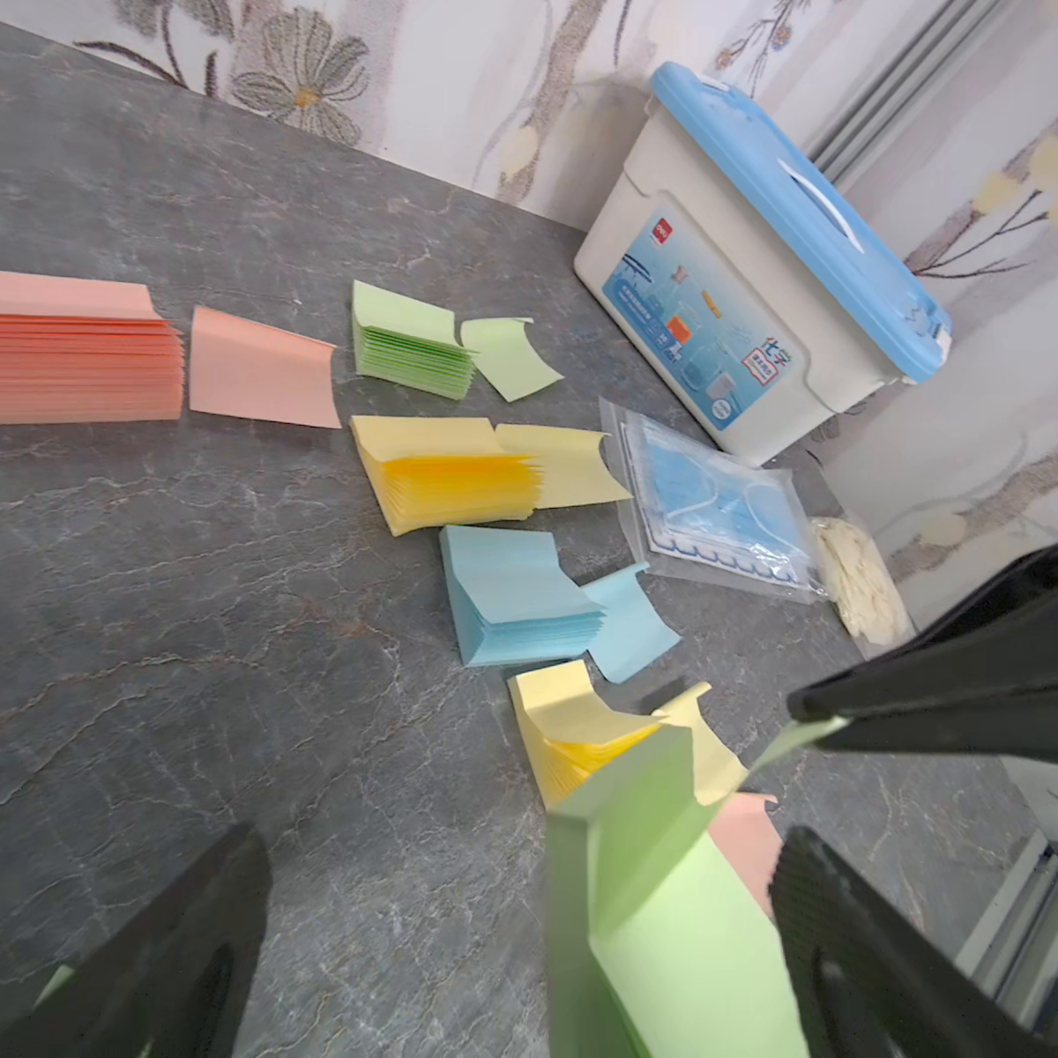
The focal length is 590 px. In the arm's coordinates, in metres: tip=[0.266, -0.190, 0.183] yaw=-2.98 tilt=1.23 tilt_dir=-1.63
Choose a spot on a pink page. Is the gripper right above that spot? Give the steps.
Pink page: at (256, 368)
Where the gripper would land: (258, 960)
Offset right in the picture ≈ -0.071 m
Offset up in the picture ≈ 0.250 m
Picture right, in the arm's axes = (cos(yaw), sin(yaw)) = (cos(-2.98), sin(-2.98)) = (-0.987, -0.161)
Picture up, in the arm's axes = (-sin(yaw), cos(yaw)) = (0.161, -0.987)
Move = offset right × picture right + offset up × picture up = -0.071 × (-0.987, -0.161) + 0.250 × (0.161, -0.987) = (0.110, -0.235) m
Target = tip + move = (0.266, -0.190) + (0.110, -0.235) = (0.376, -0.425) m
Distance to move = √(0.110² + (-0.235)²) = 0.259 m
Lined up (within 0.02 m)? 0.259 ≥ 0.02, so no
